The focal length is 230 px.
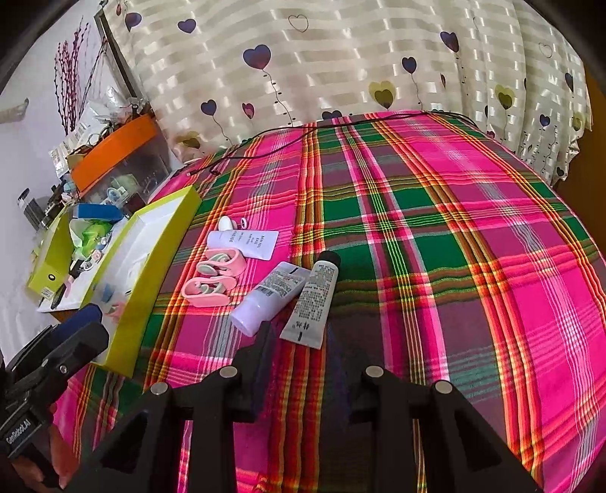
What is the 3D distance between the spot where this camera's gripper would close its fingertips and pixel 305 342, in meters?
0.02

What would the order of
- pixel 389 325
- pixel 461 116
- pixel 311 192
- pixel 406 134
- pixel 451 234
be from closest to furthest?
pixel 389 325
pixel 451 234
pixel 311 192
pixel 406 134
pixel 461 116

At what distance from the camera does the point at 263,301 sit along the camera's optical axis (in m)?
0.15

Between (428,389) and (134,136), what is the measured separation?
2.239ft

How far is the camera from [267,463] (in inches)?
3.90

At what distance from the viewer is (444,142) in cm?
27.9

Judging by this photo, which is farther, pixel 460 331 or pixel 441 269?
pixel 441 269

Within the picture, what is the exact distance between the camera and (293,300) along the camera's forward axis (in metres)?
0.17

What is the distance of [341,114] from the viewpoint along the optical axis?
462 mm

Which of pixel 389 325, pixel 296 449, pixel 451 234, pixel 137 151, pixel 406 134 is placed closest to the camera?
pixel 296 449

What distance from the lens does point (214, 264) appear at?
20.2 cm

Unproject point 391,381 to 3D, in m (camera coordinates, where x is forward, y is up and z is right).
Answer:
(0.070, -0.040, 0.032)

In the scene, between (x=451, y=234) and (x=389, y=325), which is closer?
(x=389, y=325)

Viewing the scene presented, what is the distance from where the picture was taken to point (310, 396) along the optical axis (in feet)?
0.40

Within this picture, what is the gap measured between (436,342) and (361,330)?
50mm

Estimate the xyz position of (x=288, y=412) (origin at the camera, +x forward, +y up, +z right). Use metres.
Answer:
(0.119, -0.087, -0.007)

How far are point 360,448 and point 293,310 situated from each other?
105 mm

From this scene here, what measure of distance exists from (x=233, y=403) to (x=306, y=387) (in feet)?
0.24

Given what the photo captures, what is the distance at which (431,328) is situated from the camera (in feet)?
0.42

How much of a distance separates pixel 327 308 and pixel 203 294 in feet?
0.35

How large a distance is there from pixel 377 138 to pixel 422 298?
1.005ft

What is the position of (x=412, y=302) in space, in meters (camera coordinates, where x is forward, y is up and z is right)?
(0.142, -0.024, 0.075)

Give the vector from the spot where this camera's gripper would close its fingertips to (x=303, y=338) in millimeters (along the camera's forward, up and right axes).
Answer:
(16, -10, 1)

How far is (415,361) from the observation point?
0.386 ft

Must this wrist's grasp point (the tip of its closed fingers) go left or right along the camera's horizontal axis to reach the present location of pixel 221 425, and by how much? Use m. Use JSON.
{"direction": "left", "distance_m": 0.024}

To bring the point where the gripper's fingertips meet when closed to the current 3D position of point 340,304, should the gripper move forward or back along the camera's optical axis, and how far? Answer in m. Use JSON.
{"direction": "forward", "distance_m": 0.030}

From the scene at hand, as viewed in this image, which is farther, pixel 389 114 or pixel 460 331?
pixel 389 114
